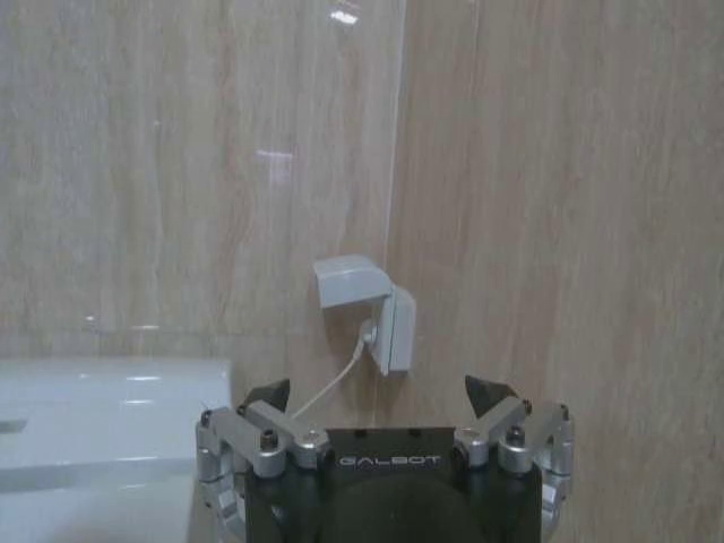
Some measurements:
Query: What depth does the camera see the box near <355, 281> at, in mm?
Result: 490 mm
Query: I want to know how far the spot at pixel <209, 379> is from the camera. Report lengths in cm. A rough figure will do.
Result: 45 cm
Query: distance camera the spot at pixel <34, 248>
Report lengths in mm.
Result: 506 mm
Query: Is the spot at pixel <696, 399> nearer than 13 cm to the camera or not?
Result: no
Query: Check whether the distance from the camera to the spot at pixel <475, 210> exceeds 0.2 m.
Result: yes
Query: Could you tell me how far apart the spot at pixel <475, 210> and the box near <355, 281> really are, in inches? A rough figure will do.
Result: 7 in
